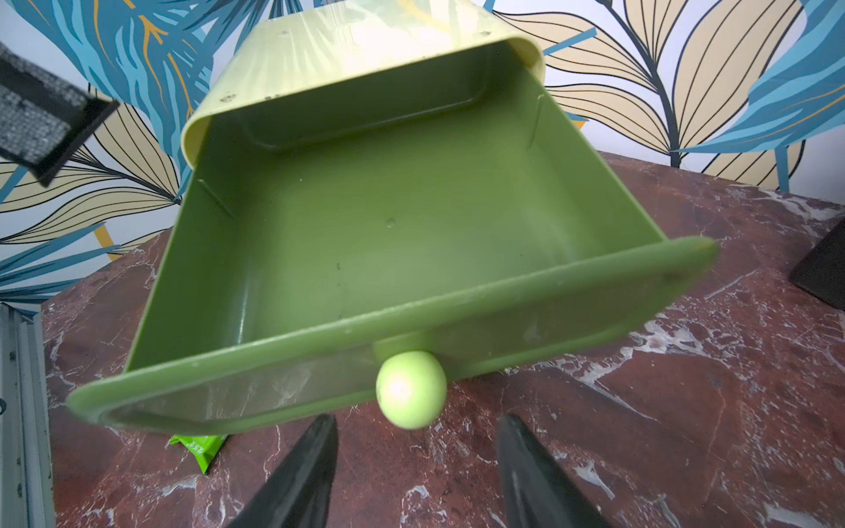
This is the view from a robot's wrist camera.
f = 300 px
Is the pointing axis of your fingers within 0.38 inches of the round green knob?
No
If I'm looking through this camera, how far away is the round green knob? Roughly is fine.
3 inches
